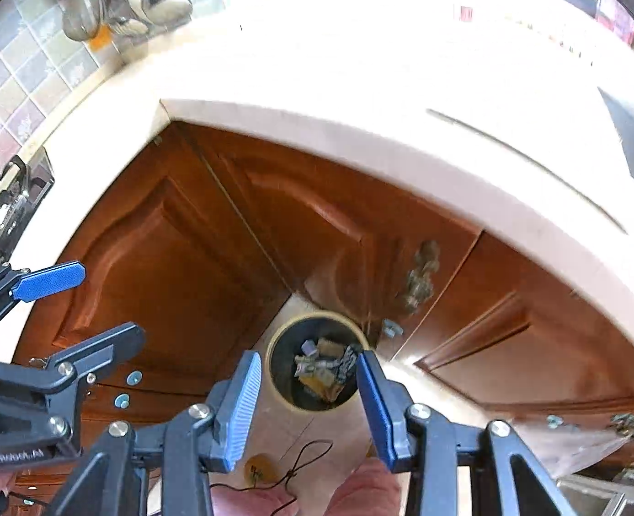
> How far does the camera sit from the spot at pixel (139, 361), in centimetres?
Around 42.3 cm.
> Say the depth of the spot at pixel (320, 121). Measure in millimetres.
Around 163 mm.
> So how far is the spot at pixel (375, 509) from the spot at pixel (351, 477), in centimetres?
Around 18.0 cm.
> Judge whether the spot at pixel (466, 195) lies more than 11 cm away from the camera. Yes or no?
Yes.
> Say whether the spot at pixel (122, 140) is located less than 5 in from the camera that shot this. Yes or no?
No.
